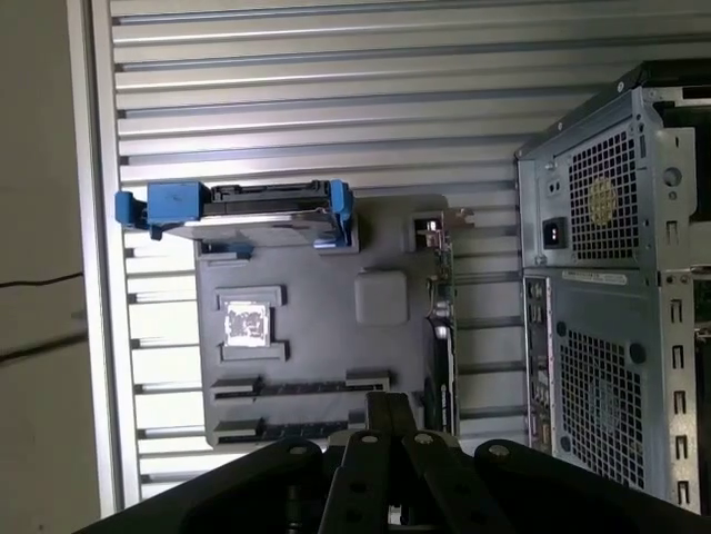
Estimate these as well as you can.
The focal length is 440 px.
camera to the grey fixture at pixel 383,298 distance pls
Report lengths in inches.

9.3 in

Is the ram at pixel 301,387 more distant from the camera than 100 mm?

yes

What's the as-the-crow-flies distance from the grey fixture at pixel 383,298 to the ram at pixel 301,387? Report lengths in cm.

16.7 cm

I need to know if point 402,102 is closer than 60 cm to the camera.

yes

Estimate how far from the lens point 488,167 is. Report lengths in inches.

14.9 in

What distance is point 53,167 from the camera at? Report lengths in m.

1.155 m

